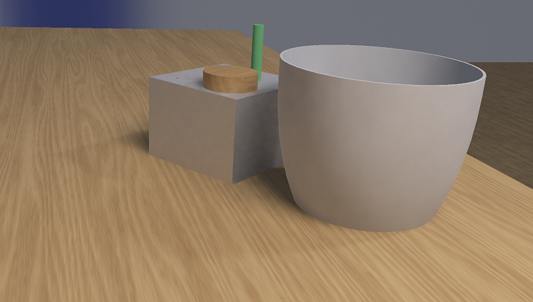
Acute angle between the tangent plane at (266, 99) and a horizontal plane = 90 degrees
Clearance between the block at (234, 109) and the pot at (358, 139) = 2 centimetres
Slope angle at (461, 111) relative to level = 88 degrees
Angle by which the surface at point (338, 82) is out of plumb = 0 degrees
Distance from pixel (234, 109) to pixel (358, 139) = 13 centimetres
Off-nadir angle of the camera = 71 degrees
